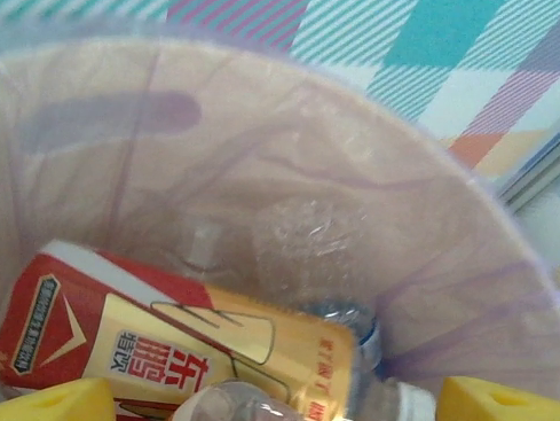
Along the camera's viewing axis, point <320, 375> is seventeen centimetres out.
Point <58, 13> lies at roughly twenty-two centimetres from the camera.
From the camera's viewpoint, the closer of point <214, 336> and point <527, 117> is point <214, 336>.
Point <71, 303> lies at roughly seventeen centimetres from the camera.
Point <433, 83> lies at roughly forty centimetres from the camera.
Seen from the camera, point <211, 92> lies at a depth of twenty-three centimetres.
